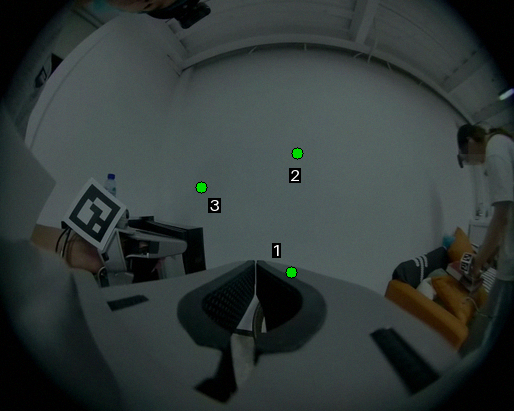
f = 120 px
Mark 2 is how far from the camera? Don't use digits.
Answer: Six hundred sixty-nine millimetres
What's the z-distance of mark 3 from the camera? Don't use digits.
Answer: Seven hundred eighty-two millimetres
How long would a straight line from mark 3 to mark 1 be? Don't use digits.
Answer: Eight hundred twenty-nine millimetres
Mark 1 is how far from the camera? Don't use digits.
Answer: Eighty-four millimetres
